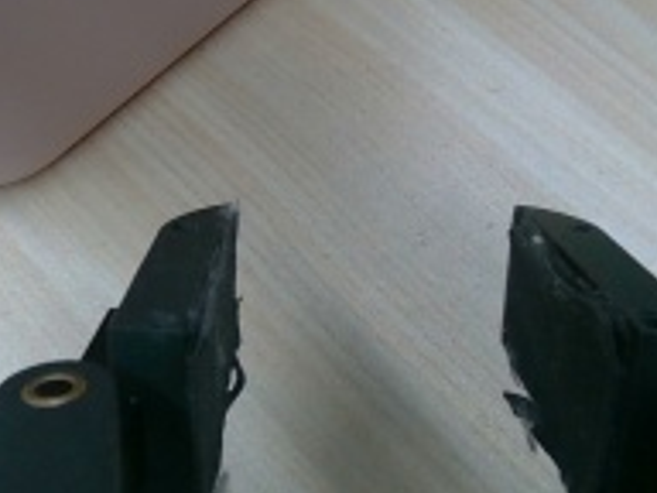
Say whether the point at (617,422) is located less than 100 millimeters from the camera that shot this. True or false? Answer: True
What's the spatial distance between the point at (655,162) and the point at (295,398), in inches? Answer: About 3.3 inches.
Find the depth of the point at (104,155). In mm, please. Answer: Looks like 149 millimeters.
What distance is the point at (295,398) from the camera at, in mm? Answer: I'd estimate 130 millimeters.
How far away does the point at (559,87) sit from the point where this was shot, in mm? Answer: The camera is 153 millimeters from the point at (559,87).
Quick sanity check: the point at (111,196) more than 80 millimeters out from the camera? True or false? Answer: True
